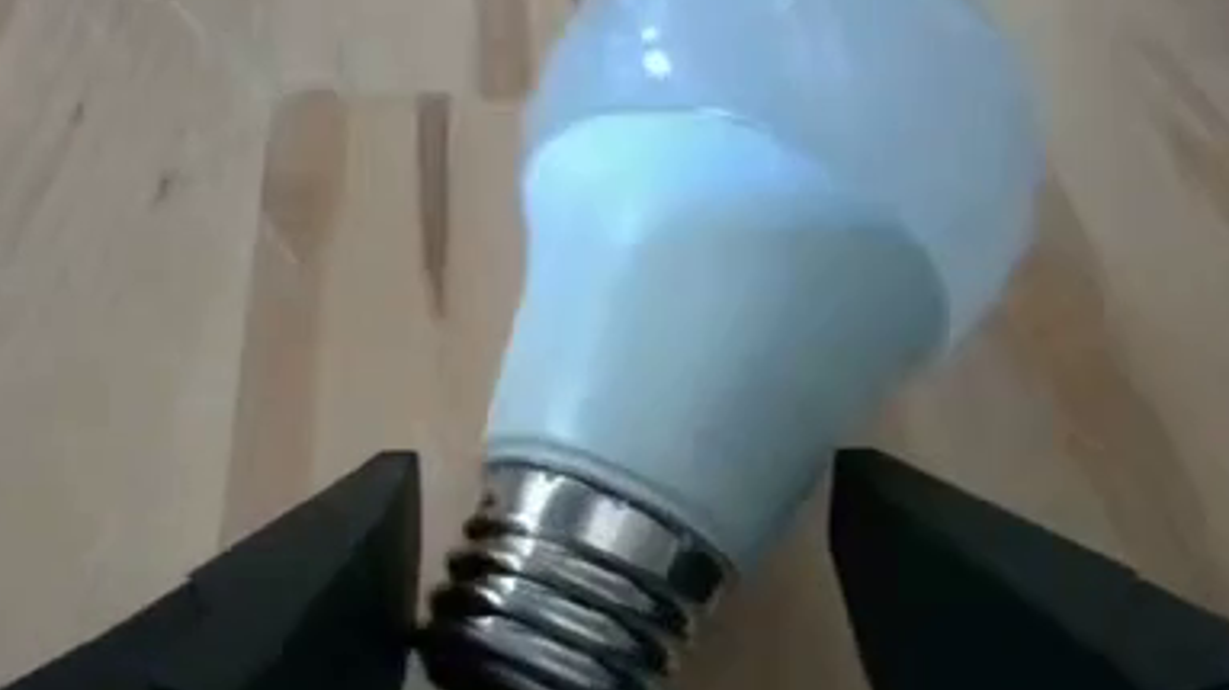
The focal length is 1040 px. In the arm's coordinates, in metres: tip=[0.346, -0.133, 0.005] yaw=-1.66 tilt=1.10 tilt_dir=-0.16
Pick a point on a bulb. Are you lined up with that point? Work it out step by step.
Bulb: pixel (784, 149)
Going straight down, the gripper lands at: (642, 497)
Error right in the image ≈ 0.007 m
Error up in the image ≈ 0.014 m
Image right, in the arm's axes = (cos(yaw), sin(yaw)) = (cos(-1.66), sin(-1.66)) = (-0.089, -0.996)
Image up, in the arm's axes = (-sin(yaw), cos(yaw)) = (0.996, -0.089)
Move = error right * image right + error up * image up = 0.007 * (-0.089, -0.996) + 0.014 * (0.996, -0.089) = (0.013, -0.008) m
Goal = tip + move = (0.346, -0.133) + (0.013, -0.008) = (0.359, -0.141) m
Distance to move = sqrt(0.013^2 + (-0.008)^2) = 0.015 m
Lined up (within 0.02 m)? 0.015 < 0.02, so yes
